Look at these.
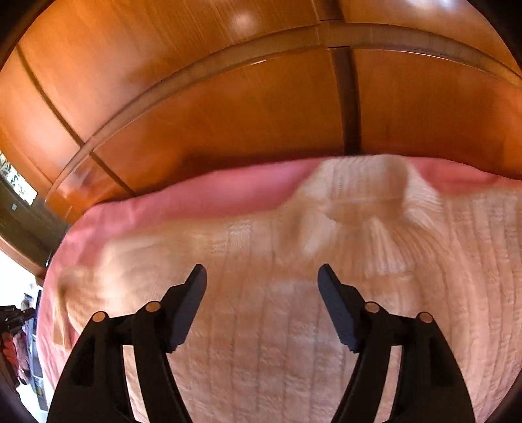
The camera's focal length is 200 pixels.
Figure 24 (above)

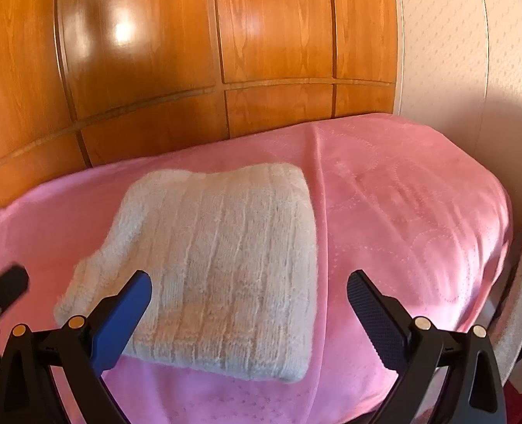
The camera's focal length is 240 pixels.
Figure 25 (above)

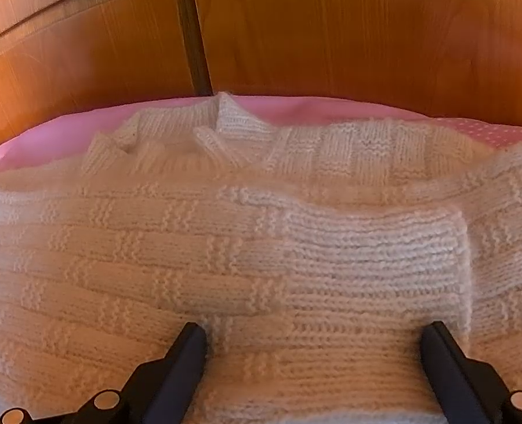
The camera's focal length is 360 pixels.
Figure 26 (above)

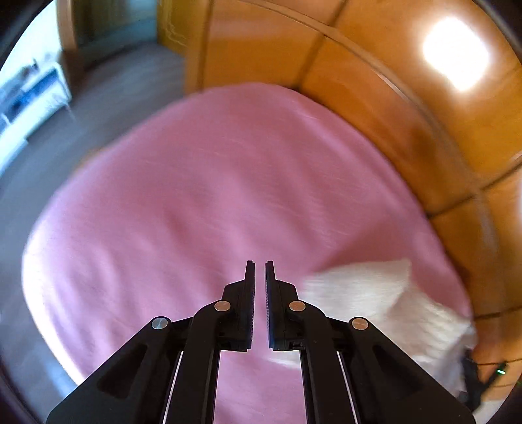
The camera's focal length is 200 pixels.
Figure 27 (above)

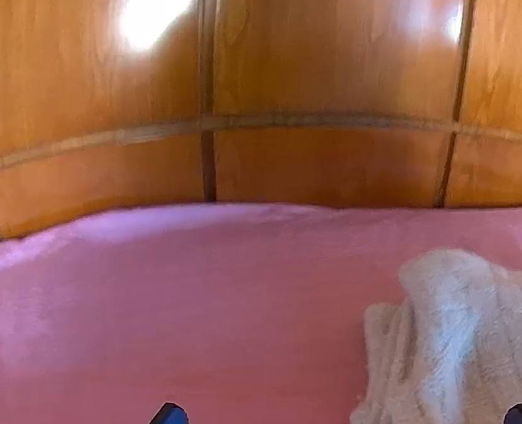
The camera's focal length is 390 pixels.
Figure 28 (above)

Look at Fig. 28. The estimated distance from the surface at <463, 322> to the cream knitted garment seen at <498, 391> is 59 mm.
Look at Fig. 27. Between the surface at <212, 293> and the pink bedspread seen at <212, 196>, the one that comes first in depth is the surface at <212, 293>.
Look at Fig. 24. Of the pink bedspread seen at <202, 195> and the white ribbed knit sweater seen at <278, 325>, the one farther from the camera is the pink bedspread.
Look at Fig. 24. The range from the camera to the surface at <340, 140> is 162 mm.
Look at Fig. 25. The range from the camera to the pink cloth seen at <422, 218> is 331 mm.
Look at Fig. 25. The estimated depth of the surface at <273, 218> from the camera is 226 mm.
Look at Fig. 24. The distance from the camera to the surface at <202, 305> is 160 mm.
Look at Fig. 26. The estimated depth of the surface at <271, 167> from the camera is 189 mm.
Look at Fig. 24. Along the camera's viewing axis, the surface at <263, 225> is 184 mm out.
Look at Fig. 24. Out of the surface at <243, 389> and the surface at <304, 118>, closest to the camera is the surface at <243, 389>.
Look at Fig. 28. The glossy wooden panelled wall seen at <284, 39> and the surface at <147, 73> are 196 mm apart.
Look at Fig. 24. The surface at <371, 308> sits 68 mm from the camera.
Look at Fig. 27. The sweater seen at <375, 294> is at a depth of 209 mm.
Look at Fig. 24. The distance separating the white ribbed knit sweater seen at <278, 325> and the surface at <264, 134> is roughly 160 mm.
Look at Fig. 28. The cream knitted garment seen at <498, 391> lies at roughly 183 mm from the camera.
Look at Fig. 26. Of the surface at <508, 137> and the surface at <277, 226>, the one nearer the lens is the surface at <277, 226>.
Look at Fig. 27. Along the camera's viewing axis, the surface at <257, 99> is 274 mm out.
